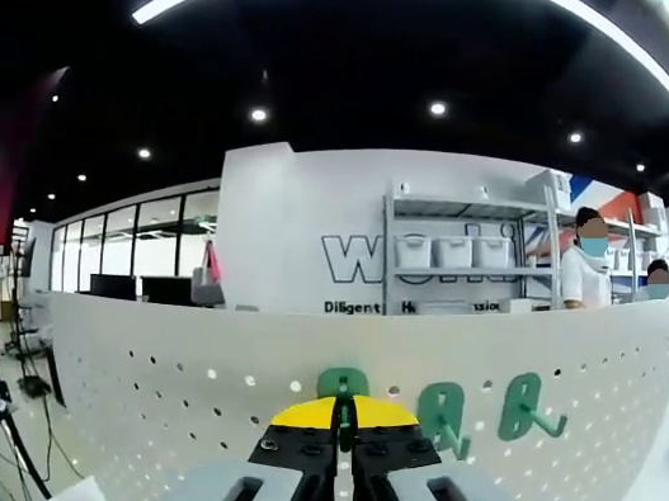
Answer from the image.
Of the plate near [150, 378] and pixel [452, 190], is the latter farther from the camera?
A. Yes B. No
A
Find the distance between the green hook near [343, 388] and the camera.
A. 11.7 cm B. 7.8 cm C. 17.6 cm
A
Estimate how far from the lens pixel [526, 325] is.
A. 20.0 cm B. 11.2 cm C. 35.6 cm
B
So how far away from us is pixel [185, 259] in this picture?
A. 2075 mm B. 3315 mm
B
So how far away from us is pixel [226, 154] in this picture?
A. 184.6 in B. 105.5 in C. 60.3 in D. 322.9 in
B
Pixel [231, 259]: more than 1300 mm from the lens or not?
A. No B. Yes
B
